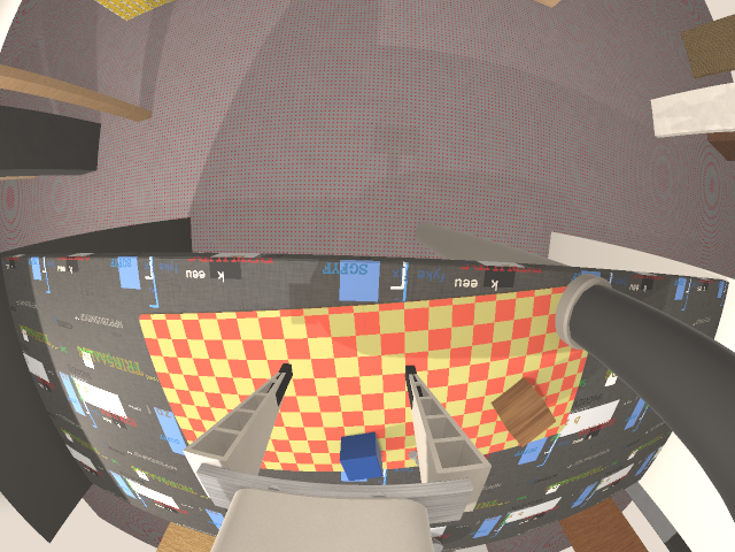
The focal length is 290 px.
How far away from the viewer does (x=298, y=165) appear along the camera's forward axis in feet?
3.532

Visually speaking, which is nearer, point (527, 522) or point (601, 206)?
point (527, 522)

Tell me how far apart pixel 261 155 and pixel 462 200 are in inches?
33.48

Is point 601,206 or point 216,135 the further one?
point 601,206

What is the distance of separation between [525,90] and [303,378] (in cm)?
143.9

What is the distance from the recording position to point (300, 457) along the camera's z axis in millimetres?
321

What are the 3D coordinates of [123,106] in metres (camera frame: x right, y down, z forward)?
(-1.044, -0.725, 0.766)

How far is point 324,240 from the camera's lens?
3.783ft

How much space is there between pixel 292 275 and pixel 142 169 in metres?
1.381

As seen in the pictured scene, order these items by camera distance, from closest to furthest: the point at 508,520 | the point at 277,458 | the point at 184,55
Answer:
the point at 277,458 → the point at 508,520 → the point at 184,55

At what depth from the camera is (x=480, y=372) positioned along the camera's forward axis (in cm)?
29.5

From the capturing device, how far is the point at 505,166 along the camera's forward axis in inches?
42.92

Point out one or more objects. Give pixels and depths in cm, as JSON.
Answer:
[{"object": "block", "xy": [361, 457], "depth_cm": 27.3}, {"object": "cube", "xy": [523, 412], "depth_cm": 26.0}]

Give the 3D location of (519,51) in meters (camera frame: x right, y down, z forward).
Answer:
(0.726, -1.072, 0.947)

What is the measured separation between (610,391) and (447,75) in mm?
1237

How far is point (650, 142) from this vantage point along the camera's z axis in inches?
40.58

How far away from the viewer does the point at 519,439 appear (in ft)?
0.863

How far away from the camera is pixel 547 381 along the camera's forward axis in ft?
0.996
